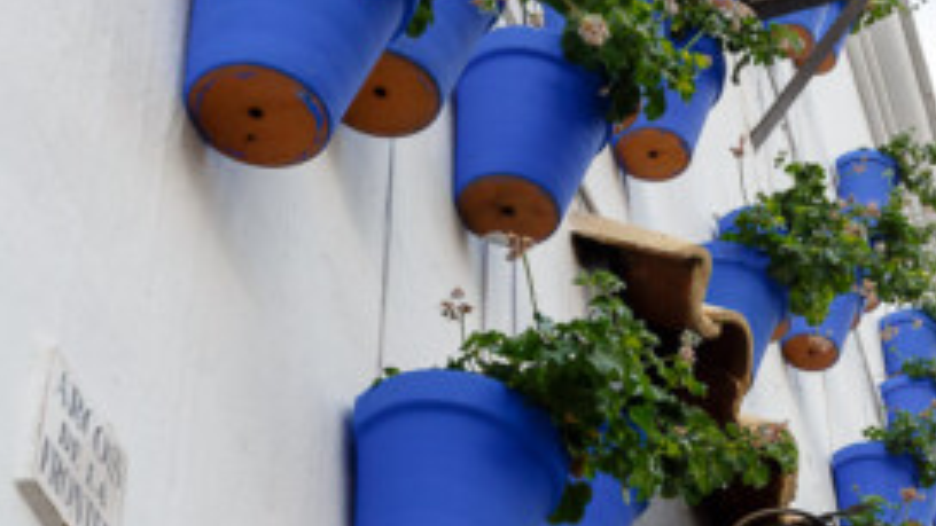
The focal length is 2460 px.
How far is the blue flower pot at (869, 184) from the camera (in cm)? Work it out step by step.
Opposite edges: (869, 148), (870, 213)
Physical size ≈ 31.0 cm
Apparent size = √((870 - 869)² + (213 - 148)²) = 65 px
Depth = focal length × physical size / apparent size = 2460 × 31.0 / 65 = 1173.2 cm
